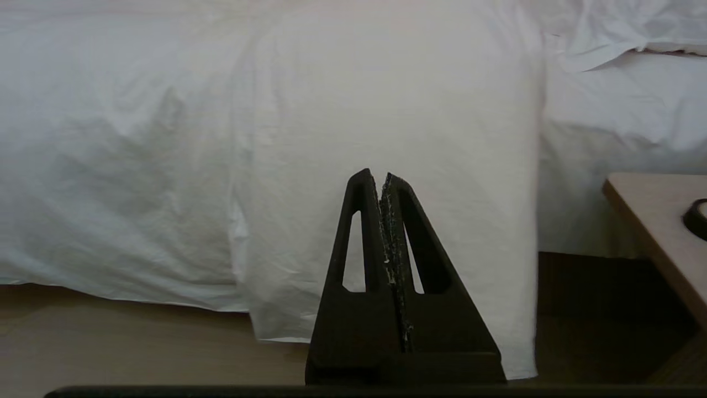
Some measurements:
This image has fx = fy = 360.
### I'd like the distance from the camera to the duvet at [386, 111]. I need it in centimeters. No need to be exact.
41 centimeters

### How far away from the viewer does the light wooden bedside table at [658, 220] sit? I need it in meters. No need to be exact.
0.38 meters

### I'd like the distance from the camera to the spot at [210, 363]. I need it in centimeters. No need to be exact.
76 centimeters

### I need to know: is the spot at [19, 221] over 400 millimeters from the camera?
yes

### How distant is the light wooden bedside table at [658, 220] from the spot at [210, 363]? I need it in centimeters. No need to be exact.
81 centimeters

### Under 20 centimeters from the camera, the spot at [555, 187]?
no

